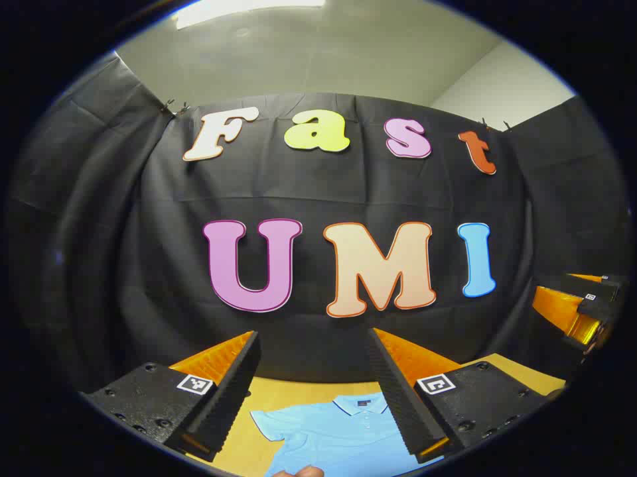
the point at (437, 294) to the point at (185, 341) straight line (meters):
0.817
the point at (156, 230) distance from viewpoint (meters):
0.560
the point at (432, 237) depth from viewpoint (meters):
0.562
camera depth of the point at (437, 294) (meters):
0.527
